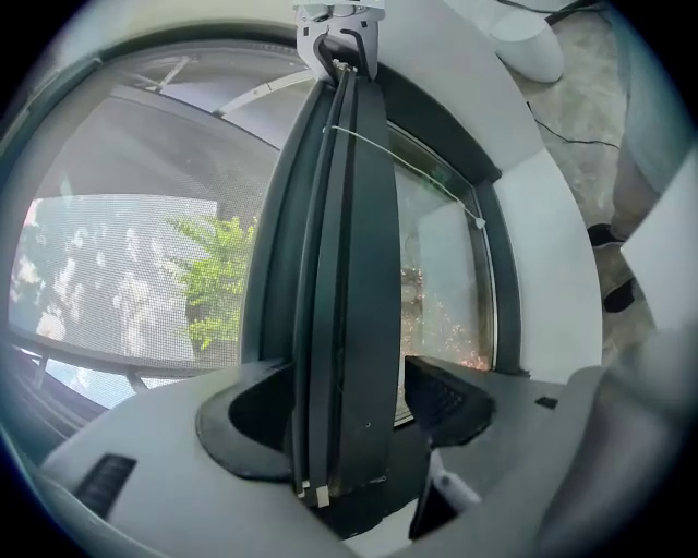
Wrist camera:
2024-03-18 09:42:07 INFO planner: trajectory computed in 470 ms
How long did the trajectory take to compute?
The trajectory took 470 ms to compute.
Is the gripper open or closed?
It looks open.
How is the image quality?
Bright, with fisheye distortion and slight blur.
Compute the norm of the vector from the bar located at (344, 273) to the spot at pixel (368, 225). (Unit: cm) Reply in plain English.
Around 5.7 centimeters.
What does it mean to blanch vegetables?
Boil briefly, then cool in ice water.
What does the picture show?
A fisheye view from a gripper at a dark-framed window or door, with a mesh screen and green leaves on the left and part of a person on the right.
